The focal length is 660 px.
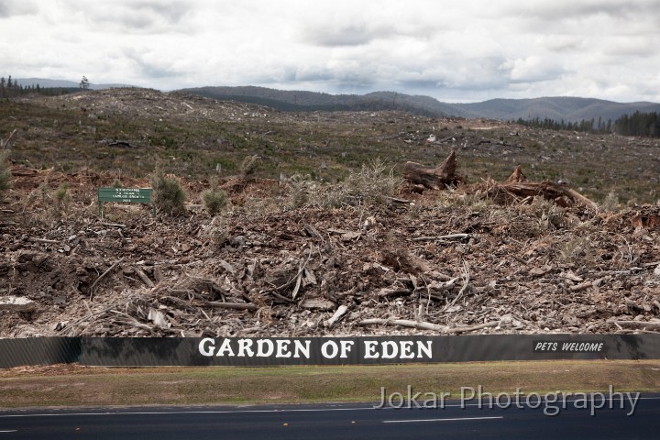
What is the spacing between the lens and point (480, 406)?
15.8 metres

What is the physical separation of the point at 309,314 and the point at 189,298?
4.11 meters

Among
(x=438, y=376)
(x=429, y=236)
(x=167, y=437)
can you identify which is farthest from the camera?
(x=429, y=236)

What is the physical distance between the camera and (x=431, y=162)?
208 ft

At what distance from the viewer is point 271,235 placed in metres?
26.7

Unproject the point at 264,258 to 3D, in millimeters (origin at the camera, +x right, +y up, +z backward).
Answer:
(-2478, -1438, -24844)

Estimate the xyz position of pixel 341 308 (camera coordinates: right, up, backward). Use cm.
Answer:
(39, -297, -2209)

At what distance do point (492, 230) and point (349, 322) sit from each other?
10.1 metres

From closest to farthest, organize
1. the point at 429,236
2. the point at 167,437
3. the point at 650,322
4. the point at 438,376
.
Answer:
1. the point at 167,437
2. the point at 438,376
3. the point at 650,322
4. the point at 429,236

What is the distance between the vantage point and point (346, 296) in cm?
2286

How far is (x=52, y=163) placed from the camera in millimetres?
46500

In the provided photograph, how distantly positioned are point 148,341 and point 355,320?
670 centimetres

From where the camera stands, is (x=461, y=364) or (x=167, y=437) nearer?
(x=167, y=437)

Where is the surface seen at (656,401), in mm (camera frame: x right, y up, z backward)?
(8082, -4477, -16250)

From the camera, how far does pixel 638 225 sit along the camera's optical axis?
30.3 m

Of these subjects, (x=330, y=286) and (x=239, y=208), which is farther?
(x=239, y=208)

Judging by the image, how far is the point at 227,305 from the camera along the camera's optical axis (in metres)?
22.1

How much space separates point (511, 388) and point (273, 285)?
9.10 metres

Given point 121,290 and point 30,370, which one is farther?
point 121,290

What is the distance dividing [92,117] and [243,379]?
60.6 m

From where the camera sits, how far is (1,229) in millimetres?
26875

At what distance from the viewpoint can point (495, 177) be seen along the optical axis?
5544 cm

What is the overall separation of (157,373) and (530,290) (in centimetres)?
1353
